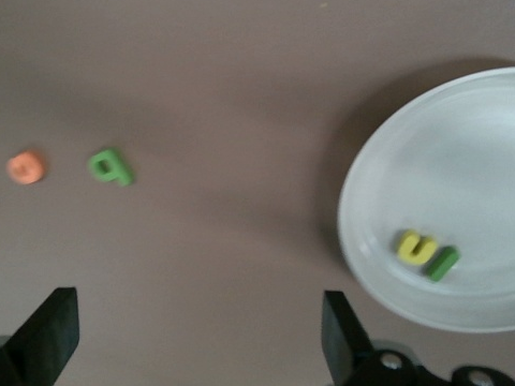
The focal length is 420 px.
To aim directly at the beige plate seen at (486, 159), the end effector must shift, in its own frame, up.
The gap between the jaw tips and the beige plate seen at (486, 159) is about 22.6 centimeters.
